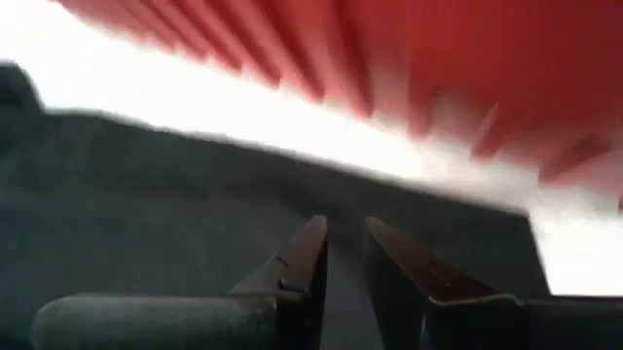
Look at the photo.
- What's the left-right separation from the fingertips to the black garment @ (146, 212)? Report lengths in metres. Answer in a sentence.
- The off-center distance of the black garment @ (146, 212) from the gripper centerline is 0.127m left.
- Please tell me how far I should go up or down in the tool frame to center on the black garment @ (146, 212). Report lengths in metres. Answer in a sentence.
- The TCP, moving up or down in the gripper's frame to center on the black garment @ (146, 212), needs to go 0.044m down.
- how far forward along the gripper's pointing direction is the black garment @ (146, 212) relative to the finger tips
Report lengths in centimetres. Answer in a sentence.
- Counting only the direction the gripper points, the black garment @ (146, 212) is ahead of the jaw tips by 10.0cm.
